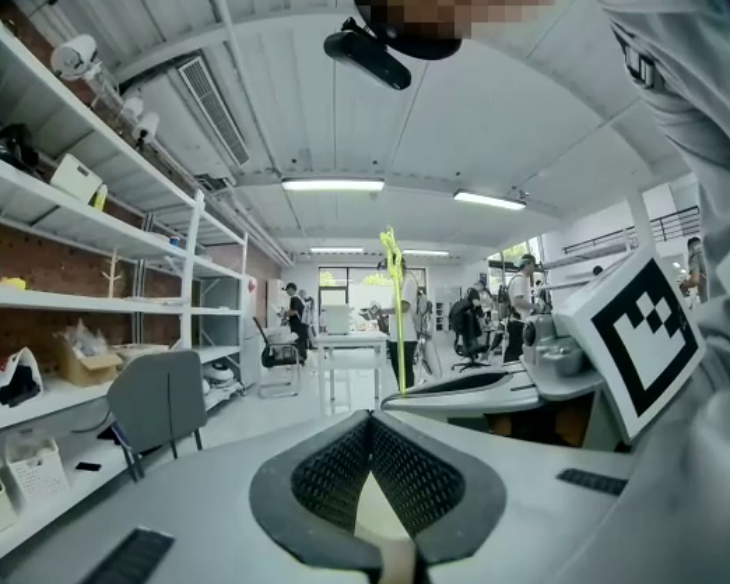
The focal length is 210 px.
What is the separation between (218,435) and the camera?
4.961ft

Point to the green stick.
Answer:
[395, 289]

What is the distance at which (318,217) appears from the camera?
4.171 metres

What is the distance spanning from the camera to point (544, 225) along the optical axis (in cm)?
421.3

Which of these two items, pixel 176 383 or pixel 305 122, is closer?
pixel 176 383

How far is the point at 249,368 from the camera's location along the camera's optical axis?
2769mm

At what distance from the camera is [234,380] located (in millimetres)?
2379

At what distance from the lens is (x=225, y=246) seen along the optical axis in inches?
99.48

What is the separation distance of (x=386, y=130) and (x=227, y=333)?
10.570ft

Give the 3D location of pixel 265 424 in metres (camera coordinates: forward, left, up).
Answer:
(1.824, 1.044, -1.352)

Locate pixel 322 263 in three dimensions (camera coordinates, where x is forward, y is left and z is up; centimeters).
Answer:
(540.2, 110.1, 74.9)

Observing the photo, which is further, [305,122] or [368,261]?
[368,261]

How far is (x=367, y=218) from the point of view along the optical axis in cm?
445.4

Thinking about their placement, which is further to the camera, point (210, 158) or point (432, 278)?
point (432, 278)

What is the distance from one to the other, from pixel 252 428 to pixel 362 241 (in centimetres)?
456.1

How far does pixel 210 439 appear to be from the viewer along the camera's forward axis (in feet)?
4.651

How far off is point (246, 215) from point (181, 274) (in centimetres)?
247.6

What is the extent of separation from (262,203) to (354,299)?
119.51 inches
